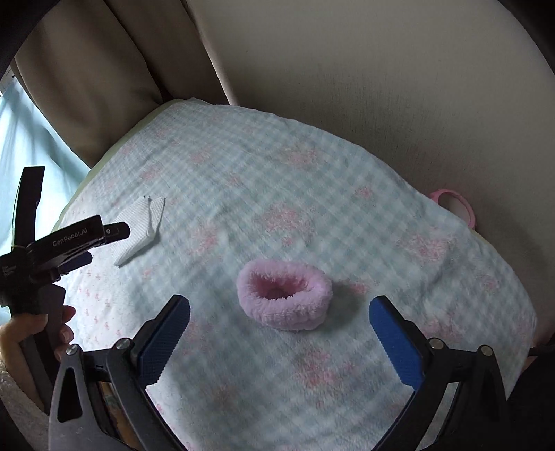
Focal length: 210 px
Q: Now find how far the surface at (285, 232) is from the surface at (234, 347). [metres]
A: The actual distance between the surface at (234, 347) and the surface at (285, 232) is close to 0.132 metres.
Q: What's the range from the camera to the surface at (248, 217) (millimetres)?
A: From the viewpoint of this photo, the surface at (248, 217) is 248 millimetres away.
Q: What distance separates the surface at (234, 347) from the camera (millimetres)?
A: The distance from the camera to the surface at (234, 347) is 188 millimetres.
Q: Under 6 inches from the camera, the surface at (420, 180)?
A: no
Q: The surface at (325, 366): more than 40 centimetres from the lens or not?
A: no
